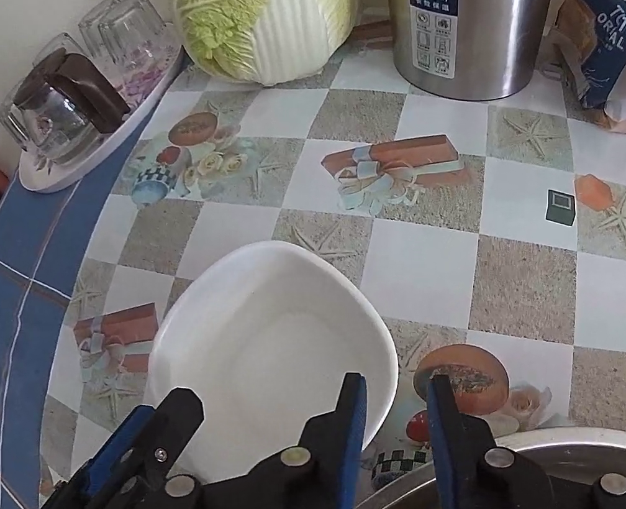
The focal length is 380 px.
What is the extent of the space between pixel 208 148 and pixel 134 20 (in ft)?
0.71

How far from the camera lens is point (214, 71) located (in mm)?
294

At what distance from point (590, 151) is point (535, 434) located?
0.717 ft

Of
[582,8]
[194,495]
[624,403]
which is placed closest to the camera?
[194,495]

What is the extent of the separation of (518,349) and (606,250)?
9.3cm

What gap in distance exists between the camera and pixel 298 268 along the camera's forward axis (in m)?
0.18

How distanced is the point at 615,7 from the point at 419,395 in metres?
0.29

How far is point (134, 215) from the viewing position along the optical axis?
11.78 inches

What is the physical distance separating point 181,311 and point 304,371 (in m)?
0.08

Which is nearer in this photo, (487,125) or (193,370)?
(193,370)

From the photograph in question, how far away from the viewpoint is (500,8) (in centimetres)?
19.1

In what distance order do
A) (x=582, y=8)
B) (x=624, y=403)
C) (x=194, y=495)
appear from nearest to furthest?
1. (x=194, y=495)
2. (x=624, y=403)
3. (x=582, y=8)

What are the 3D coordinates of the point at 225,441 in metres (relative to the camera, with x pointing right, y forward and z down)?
(-0.058, 0.207, 0.110)

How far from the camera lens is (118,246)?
29.1 cm

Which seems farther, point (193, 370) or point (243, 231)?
point (243, 231)

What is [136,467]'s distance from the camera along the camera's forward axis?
99mm

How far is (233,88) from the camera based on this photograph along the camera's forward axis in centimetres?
33.7

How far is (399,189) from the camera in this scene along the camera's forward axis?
0.804ft

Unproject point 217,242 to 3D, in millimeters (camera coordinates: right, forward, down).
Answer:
(-68, 264, -9)

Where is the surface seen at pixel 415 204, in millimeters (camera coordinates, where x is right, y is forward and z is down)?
(65, 237, -32)

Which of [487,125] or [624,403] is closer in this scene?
[624,403]

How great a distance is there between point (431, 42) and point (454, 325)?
0.20 meters

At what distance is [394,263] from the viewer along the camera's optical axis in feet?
0.74
